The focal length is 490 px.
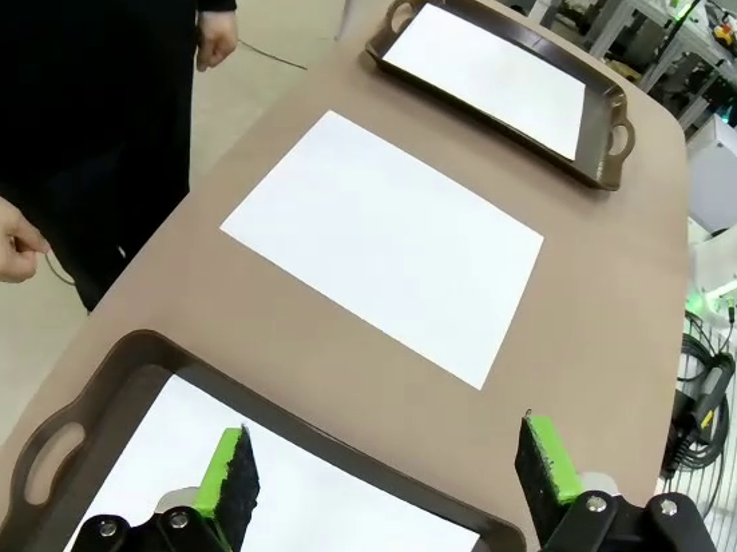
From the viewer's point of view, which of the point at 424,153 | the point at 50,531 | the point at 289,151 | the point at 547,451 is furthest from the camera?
the point at 424,153

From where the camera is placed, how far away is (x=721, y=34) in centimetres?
165.3

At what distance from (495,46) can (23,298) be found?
1.386 metres

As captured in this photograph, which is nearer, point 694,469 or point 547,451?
point 547,451

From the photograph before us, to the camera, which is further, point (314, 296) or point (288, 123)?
point (288, 123)

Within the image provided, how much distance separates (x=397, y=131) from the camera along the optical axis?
568 mm

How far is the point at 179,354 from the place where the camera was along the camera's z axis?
0.368 metres

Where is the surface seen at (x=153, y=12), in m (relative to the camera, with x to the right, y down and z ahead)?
(-0.245, -0.302, 0.457)

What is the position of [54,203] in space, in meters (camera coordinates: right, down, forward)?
(-0.441, -0.102, 0.575)

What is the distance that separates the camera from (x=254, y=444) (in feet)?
1.218

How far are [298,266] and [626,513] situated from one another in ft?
1.289

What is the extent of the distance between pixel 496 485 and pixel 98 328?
0.389 metres

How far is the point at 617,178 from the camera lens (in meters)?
0.604

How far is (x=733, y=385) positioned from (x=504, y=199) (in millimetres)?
641

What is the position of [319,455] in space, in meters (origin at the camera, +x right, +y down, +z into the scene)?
(-0.040, 0.147, 0.377)

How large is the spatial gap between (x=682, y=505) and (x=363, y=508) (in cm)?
32.7

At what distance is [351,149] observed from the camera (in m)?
0.537

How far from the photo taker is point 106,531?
8.3cm

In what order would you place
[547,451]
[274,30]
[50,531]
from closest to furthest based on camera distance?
[547,451] < [50,531] < [274,30]

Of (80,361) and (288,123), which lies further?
(288,123)

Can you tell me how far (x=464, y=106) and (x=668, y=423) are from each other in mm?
470

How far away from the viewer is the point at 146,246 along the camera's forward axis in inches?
16.80

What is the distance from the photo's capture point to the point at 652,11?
158.2cm
